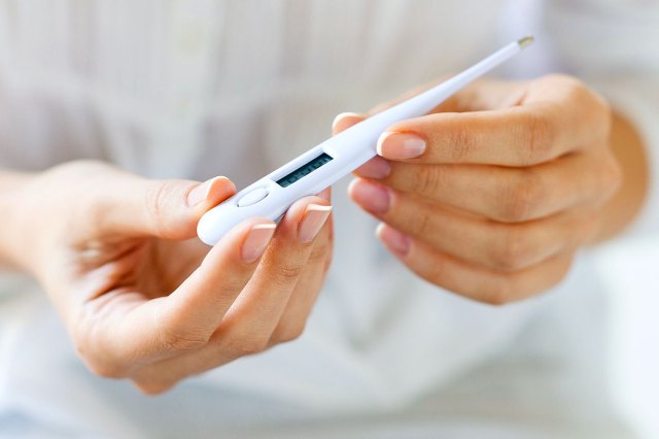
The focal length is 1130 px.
longest side of the thermometer at column 333, row 157 (inches): 5
